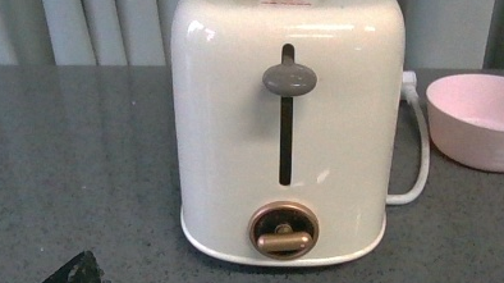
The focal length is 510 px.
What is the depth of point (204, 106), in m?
0.259
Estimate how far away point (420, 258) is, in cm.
32.7
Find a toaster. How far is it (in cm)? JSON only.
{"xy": [287, 73], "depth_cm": 22.4}
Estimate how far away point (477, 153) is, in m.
0.406
